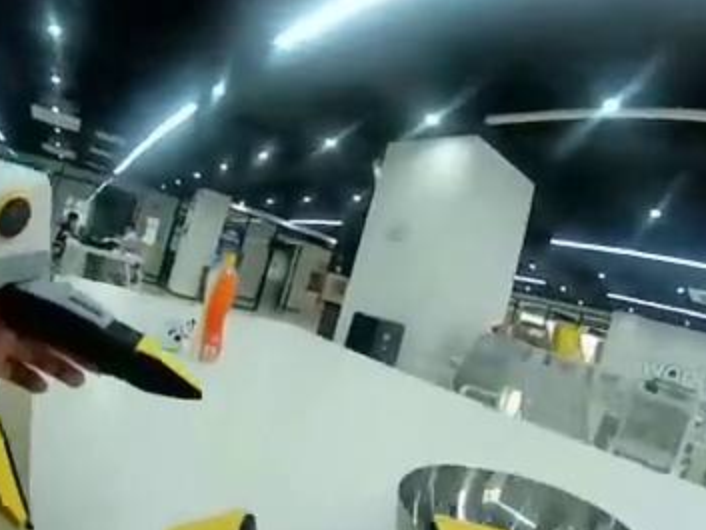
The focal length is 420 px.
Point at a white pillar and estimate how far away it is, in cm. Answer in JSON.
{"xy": [445, 233], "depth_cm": 323.3}
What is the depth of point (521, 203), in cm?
377.3
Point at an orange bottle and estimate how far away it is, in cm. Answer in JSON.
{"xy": [223, 295], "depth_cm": 83.2}
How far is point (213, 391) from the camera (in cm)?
68.5
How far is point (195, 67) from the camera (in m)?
3.517
